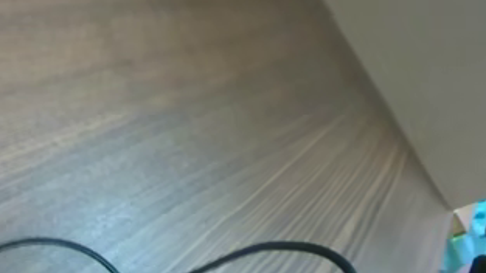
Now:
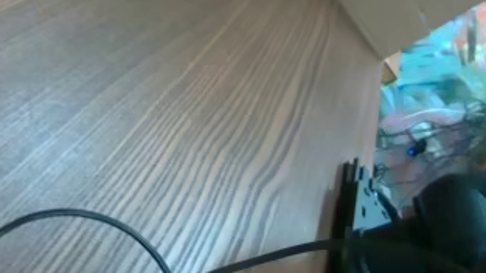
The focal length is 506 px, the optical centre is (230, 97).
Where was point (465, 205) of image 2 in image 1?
moved
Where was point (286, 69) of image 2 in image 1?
[345, 208]
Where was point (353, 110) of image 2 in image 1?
[411, 259]
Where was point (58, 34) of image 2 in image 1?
[141, 158]
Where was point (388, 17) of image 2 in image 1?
[462, 168]
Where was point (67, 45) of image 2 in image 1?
[146, 168]
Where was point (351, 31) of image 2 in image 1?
[421, 176]
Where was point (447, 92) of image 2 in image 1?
out of view
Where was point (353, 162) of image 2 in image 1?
out of view
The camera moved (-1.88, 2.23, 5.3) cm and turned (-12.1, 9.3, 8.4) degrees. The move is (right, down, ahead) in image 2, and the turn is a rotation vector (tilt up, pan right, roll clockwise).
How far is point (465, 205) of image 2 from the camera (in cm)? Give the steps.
In image 1: it moved, so can't triangulate
Depth by eye ≈ 40.5 cm
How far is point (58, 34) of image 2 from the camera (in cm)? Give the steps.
In image 1: (141, 158)
Lens distortion: small
With the camera's turn undone = (141, 158) rotated by (12.1, -9.3, -8.4) degrees = (56, 70)
Shift in y = 70 - 34 = 36 px
Pixels from centre = 70 - 97 = -27 px
Depth = (focal length · move down - pixels from centre · move ahead) / shift = (506 · 2.23 - (-27) · 5.3) / 36 = (1128.38 - (-143.1)) / 36 = 1271.48 / 36 = 35.3 cm
